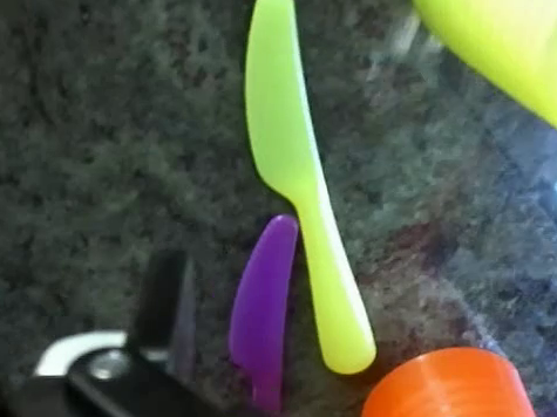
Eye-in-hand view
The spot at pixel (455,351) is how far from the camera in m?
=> 0.377
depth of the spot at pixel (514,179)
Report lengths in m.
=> 0.334
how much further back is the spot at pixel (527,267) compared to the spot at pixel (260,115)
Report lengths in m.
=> 0.061
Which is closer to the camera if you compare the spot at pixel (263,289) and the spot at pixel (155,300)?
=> spot at pixel (155,300)
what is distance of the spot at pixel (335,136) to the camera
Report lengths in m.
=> 0.310
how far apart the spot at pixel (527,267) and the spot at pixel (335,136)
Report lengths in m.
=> 0.109
